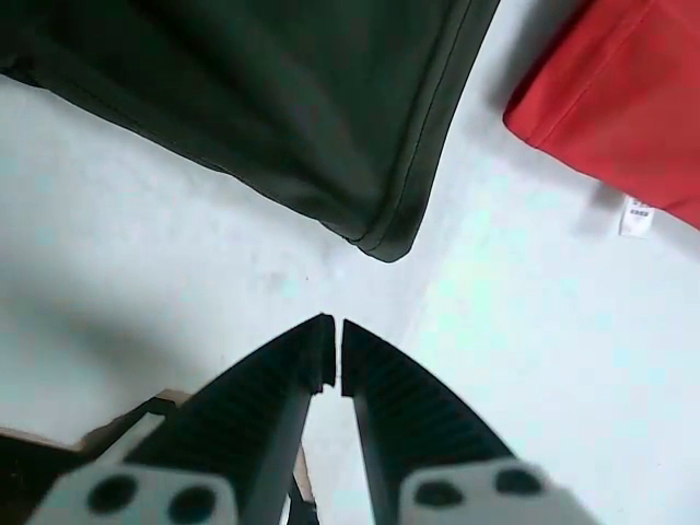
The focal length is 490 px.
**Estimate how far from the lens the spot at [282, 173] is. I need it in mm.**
~203 millimeters

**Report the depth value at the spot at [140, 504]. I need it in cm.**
~7.0 centimeters

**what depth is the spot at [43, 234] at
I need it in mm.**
~221 millimeters

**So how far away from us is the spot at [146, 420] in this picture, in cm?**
~25.4 centimeters

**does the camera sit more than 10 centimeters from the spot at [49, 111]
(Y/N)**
Y

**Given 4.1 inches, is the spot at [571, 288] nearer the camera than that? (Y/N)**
N

